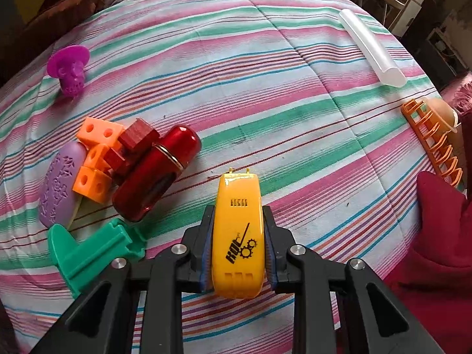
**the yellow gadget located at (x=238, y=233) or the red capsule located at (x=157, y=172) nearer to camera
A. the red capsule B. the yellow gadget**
B.

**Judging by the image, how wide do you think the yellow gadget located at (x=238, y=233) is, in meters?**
0.025 m

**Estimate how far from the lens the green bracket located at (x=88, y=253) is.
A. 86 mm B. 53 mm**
A.

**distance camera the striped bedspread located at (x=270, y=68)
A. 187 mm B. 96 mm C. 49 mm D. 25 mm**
A.

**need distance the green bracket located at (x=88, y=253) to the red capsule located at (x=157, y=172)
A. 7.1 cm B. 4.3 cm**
A.

